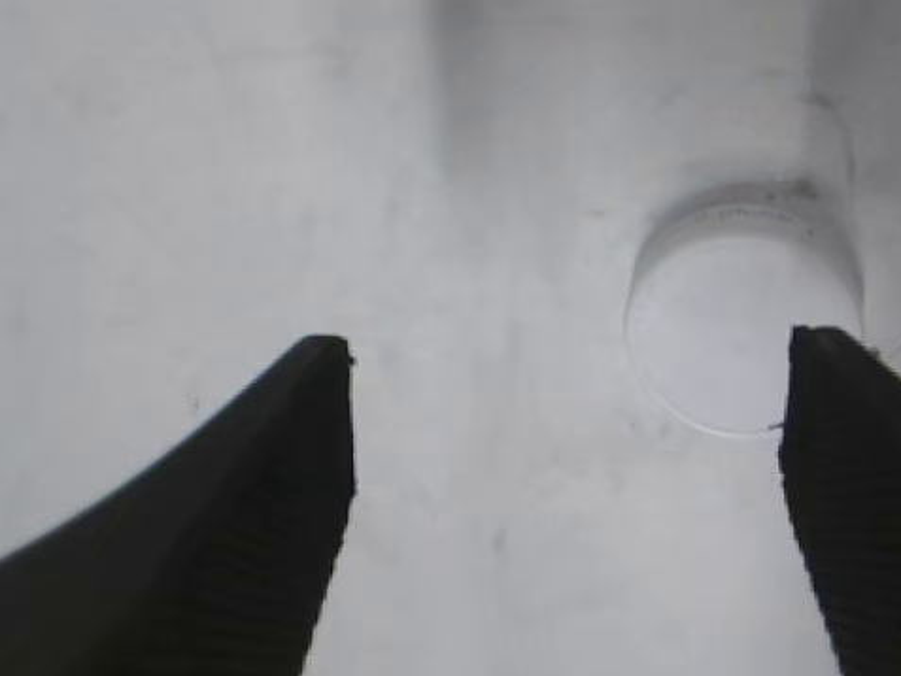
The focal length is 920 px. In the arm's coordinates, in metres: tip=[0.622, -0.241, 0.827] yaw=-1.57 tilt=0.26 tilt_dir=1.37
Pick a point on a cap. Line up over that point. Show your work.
Cap: at (743, 316)
Spot straight below the gripper: (624, 272)
Error right in the picture ≈ 0.021 m
Error up in the picture ≈ -0.005 m
Picture right, in the arm's axes = (cos(yaw), sin(yaw)) = (cos(-1.57), sin(-1.57)) = (0.001, -1.000)
Picture up, in the arm's axes = (-sin(yaw), cos(yaw)) = (1.000, 0.001)
Move = error right * picture right + error up * picture up = 0.021 * (0.001, -1.000) + (-0.005) * (1.000, 0.001) = (-0.005, -0.021) m
New position = tip + move = (0.622, -0.241) + (-0.005, -0.021) = (0.617, -0.262) m
Length of the move = sqrt((-0.005)^2 + (-0.021)^2) = 0.022 m
Lined up to begin with (within 0.02 m)? 0.022 >= 0.02, so no
